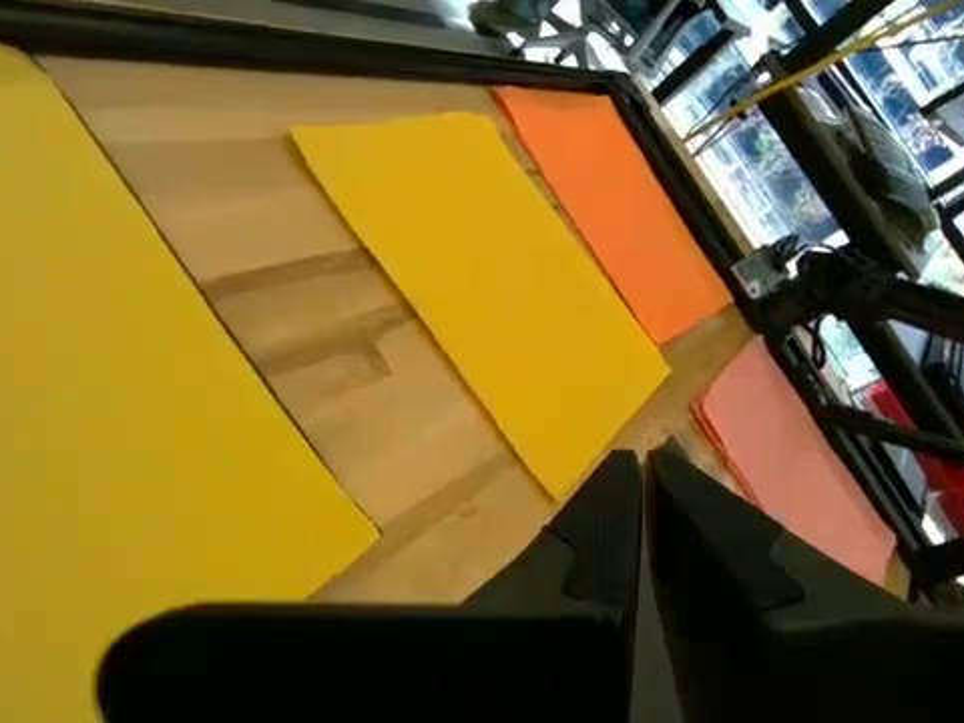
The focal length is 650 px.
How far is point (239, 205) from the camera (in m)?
0.381
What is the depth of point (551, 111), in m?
0.715
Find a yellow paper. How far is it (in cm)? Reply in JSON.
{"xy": [487, 262], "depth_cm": 52.0}
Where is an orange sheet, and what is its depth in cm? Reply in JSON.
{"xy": [571, 129], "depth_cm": 73.0}
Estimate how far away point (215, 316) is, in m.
0.341
